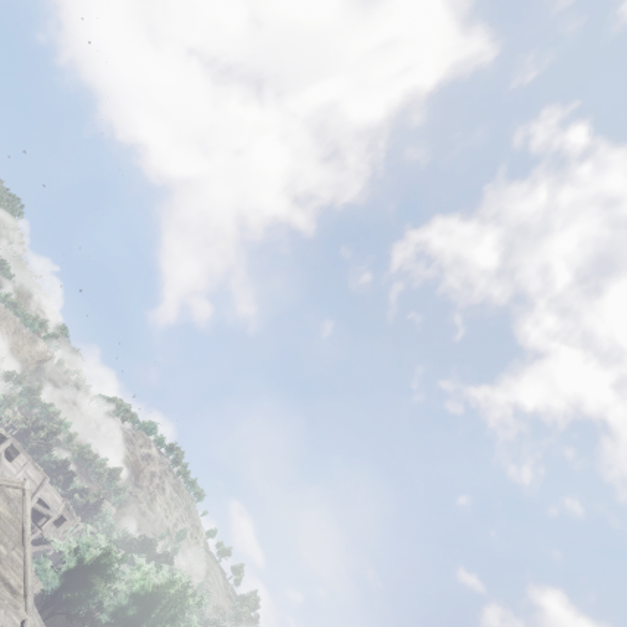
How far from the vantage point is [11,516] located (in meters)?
17.8

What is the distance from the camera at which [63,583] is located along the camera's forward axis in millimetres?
26824

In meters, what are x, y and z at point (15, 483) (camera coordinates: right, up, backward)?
(-12.93, -7.39, -18.16)

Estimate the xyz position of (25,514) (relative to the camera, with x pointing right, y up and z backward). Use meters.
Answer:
(-12.45, -8.71, -18.07)

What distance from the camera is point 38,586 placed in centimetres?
2203

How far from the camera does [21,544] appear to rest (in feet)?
58.1

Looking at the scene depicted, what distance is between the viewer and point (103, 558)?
28.5 metres

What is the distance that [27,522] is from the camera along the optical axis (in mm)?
18020

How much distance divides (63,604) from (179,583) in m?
7.20

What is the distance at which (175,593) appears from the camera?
28.1m

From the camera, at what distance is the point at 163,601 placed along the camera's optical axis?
27.8 metres

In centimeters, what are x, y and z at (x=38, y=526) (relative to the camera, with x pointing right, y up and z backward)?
(-2226, -1727, -3392)

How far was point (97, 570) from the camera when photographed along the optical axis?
27.8 m

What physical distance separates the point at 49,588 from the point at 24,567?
37.8 feet
